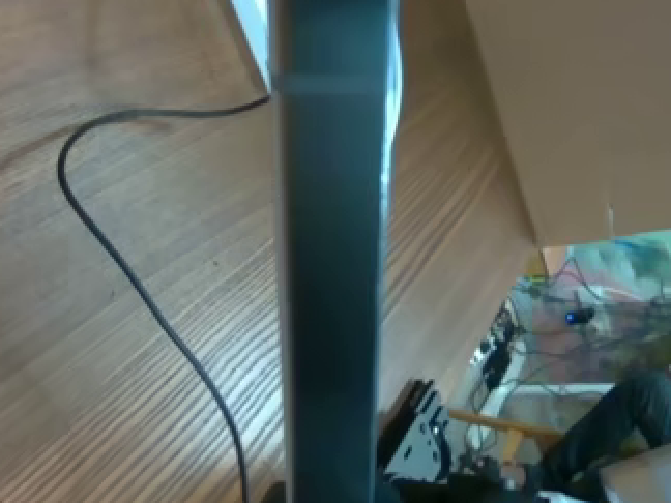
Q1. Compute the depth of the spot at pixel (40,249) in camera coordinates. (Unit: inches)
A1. 15.1 inches.

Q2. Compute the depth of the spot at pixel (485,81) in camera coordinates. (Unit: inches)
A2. 34.7 inches.

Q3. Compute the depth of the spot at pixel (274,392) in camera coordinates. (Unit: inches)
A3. 20.5 inches.

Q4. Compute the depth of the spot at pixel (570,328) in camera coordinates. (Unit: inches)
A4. 98.6 inches.

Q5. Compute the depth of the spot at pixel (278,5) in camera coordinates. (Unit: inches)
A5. 1.9 inches.

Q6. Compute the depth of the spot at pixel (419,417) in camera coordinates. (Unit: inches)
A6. 25.0 inches.

